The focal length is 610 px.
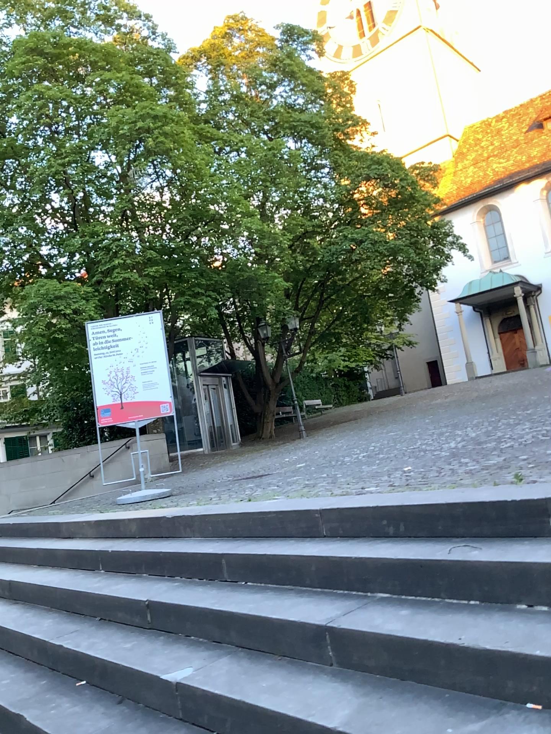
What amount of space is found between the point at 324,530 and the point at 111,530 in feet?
6.57

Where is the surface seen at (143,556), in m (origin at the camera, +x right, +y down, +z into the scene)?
(-0.82, 1.24, 3.81)

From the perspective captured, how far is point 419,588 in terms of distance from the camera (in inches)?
88.8

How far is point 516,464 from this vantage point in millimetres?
3744

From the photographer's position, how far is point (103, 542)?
4.28 meters

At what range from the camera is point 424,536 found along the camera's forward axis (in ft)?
8.29

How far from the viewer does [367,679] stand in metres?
1.97

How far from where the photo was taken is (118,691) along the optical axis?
8.82ft

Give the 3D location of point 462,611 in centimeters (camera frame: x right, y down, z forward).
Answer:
(62, 84, 202)

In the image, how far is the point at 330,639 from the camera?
2.18m

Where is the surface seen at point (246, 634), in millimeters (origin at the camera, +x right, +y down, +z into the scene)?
(-113, 1136, 2514)

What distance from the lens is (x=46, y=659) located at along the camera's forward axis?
3.18 metres

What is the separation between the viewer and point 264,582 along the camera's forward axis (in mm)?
2865

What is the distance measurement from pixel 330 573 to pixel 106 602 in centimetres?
154

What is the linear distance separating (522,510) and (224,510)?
6.37 feet
